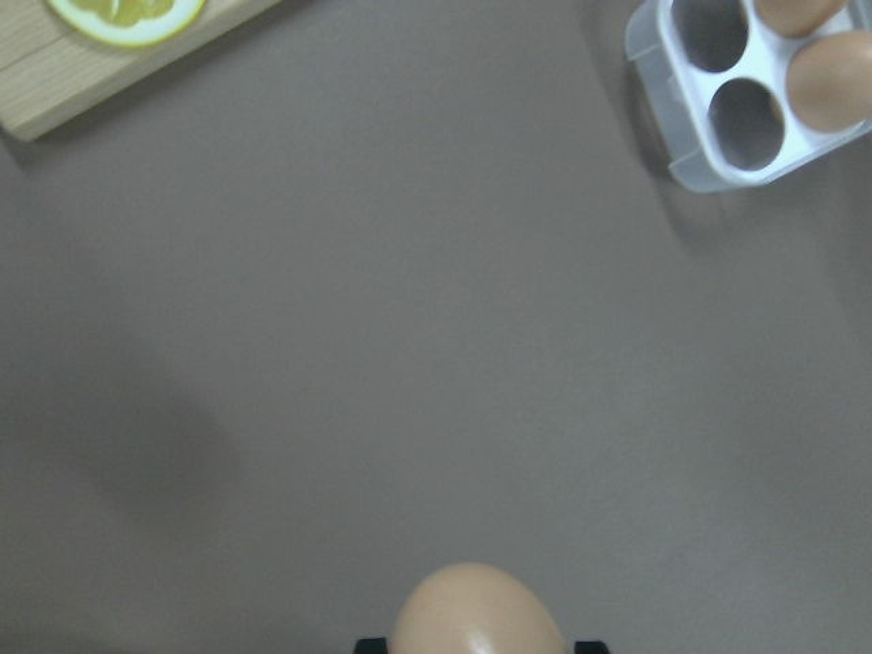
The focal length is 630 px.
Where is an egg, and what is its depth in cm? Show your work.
Location: (470, 606)
Edge pixels: (402, 608), (545, 608)
Size in the image = 545 - 402 = 143 px
Actual size ≈ 3.4 cm
Depth = focal length * actual size / size in the image = 630 * 3.4 / 143 = 15.0 cm
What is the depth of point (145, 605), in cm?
27.0
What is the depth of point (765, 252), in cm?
33.0
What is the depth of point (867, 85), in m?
0.271
